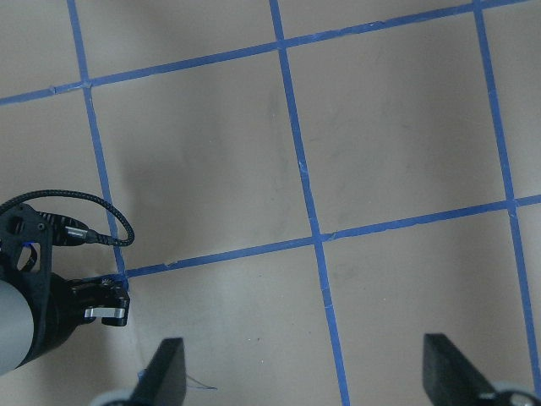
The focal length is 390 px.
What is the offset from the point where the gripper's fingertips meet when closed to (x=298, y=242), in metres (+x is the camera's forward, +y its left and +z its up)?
(0.323, -0.021, 0.009)

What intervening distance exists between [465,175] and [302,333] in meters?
0.277

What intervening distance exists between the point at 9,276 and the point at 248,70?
1.074 ft

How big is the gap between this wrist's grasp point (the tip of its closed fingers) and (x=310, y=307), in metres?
0.335

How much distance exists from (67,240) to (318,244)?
0.274 metres

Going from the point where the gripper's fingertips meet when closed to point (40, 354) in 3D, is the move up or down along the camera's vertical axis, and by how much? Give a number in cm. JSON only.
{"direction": "down", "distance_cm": 6.6}

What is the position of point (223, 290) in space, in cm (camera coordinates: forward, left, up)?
(48.8, 6.0, -10.8)

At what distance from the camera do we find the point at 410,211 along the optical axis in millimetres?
478

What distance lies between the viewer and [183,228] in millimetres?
486

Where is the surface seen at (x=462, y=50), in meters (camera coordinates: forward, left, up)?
(0.469, -0.228, 0.183)

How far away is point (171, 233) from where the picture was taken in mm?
487

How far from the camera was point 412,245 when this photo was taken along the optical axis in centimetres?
48.0

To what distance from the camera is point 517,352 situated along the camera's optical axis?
1.580 ft

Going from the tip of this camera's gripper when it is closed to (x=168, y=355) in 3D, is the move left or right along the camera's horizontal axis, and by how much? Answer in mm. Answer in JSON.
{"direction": "left", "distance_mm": 46}

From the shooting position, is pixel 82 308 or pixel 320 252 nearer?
pixel 82 308

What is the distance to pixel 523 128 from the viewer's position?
0.471m

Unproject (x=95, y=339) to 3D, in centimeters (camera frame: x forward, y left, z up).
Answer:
(49.4, 22.2, -17.2)

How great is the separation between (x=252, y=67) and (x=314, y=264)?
0.825ft

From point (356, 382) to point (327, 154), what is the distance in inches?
11.22

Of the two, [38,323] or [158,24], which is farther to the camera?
[158,24]

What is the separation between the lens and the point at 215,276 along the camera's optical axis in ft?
1.598

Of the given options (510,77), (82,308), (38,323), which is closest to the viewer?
(38,323)

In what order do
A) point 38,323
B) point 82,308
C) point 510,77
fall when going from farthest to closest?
1. point 510,77
2. point 82,308
3. point 38,323

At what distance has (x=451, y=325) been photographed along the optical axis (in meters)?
0.482

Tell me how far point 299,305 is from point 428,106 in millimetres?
287

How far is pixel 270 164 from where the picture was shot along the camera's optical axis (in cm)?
48.0
